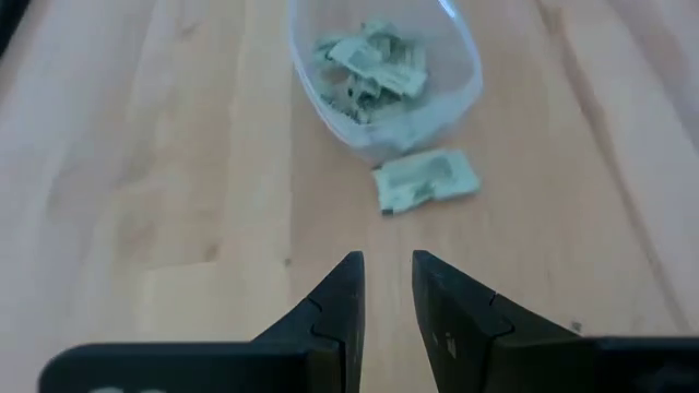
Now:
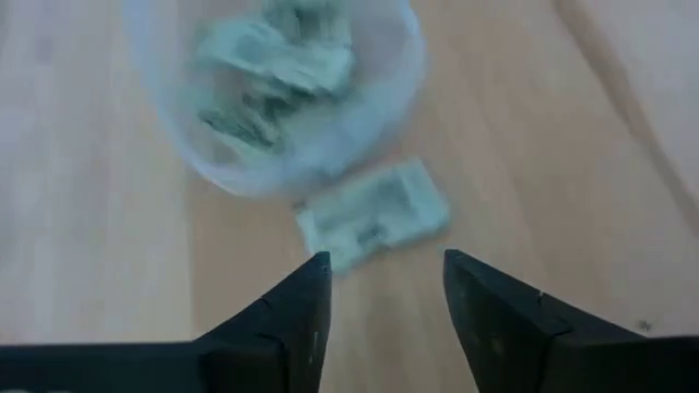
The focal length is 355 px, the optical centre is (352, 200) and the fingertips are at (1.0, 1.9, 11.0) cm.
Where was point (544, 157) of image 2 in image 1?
[547, 159]
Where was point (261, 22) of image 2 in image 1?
[367, 44]
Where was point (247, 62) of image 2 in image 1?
[356, 68]
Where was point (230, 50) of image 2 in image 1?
[347, 58]
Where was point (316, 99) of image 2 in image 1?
[398, 99]
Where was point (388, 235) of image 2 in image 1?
[436, 193]
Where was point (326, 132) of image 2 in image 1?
[400, 122]
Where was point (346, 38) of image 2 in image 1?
[422, 63]
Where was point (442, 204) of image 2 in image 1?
[475, 178]
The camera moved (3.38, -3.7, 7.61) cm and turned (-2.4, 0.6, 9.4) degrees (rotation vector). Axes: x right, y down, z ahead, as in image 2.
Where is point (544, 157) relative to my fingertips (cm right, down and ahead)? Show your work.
In image 1: (547, 159)
Lens distortion: small
Corrected for the turn = (547, 159) rotated by (2.4, -0.6, -9.4) degrees = (533, 113)
Shift in y = 113 - 157 = -44 px
Pixels from centre = 113 - 200 = -87 px
Depth = (focal length * move down - pixels from centre * move ahead) / shift = (355 * (-3.7) - (-87) * 7.61) / (-44) = (-1313.5 - (-662.07)) / (-44) = -651.43 / (-44) = 14.8 cm
Right of the camera = (x - centre x) * depth / focal length = (544 - 352) * 14.8 / 355 = 8.0 cm
Down from the camera = (y - centre y) * depth / focal length = (157 - 200) * 14.8 / 355 = -1.8 cm
From the fingertips = (right, down, depth) - fingertips = (8.0, -1.8, 14.8) - (1.0, 1.9, 11.0) = (7.0, -3.7, 3.8) cm
Is that point where the fingertips would close? no
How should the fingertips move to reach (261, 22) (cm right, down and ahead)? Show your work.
In image 1: (367, 44)
Lens distortion: small
Corrected for the turn = (367, 44) rotated by (2.4, -0.6, -9.4) degrees = (336, 26)
Shift in x = 336 - 261 = 75 px
Pixels from centre = 336 - 352 = -16 px
Depth = (focal length * move right - pixels from centre * move ahead) / shift = (355 * 3.38 - (-16) * 7.61) / 75 = (1199.9 - (-121.76)) / 75 = 1321.66 / 75 = 17.6 cm
Right of the camera = (x - centre x) * depth / focal length = (261 - 352) * 17.6 / 355 = -4.5 cm
Down from the camera = (y - centre y) * depth / focal length = (22 - 200) * 17.6 / 355 = -8.8 cm
From the fingertips = (right, down, depth) - fingertips = (-4.5, -8.8, 17.6) - (1.0, 1.9, 11.0) = (-5.5, -10.7, 6.6) cm
Is that point where the fingertips would close? no
